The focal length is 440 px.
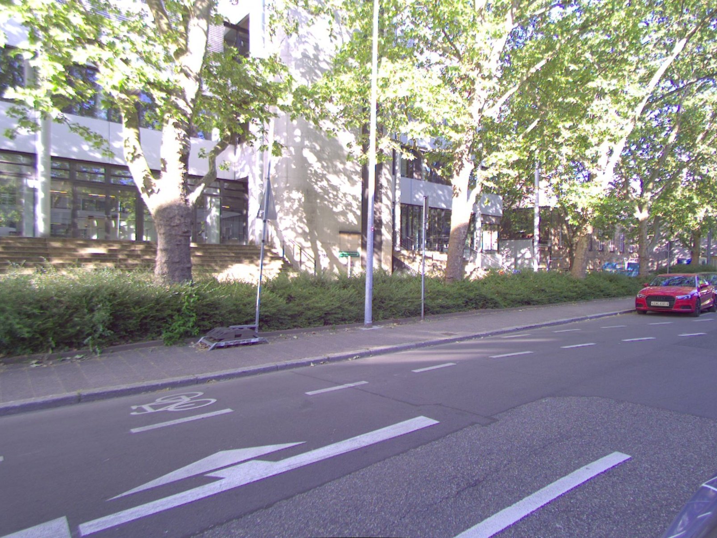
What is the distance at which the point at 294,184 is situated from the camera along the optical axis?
62.5ft

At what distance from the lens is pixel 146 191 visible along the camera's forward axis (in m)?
8.55

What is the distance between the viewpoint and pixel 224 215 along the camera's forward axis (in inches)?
946

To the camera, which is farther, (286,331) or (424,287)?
(424,287)

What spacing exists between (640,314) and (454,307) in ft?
22.0

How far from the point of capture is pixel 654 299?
1488cm

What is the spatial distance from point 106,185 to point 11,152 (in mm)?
3258

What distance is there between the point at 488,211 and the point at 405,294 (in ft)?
85.7

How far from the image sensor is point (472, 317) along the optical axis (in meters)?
12.4

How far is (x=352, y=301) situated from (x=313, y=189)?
934 centimetres

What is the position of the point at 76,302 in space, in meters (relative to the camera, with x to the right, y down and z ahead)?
(-4.42, 0.51, 7.00)

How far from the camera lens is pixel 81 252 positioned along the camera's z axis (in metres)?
13.6

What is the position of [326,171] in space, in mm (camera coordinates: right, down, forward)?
(-1404, -4152, 19755)

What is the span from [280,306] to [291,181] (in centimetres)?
1065

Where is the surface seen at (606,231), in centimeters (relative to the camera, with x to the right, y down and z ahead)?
(2771, -409, 4958)

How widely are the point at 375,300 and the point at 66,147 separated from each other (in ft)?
47.5

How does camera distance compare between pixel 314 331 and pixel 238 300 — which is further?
pixel 314 331

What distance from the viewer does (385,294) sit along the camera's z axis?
38.4ft

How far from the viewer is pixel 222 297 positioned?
8.81 m

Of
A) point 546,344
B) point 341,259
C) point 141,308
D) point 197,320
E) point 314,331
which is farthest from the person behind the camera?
point 341,259

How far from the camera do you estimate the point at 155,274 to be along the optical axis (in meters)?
8.07

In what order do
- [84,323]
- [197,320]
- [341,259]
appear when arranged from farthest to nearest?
[341,259] → [197,320] → [84,323]

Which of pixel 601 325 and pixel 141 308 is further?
pixel 601 325
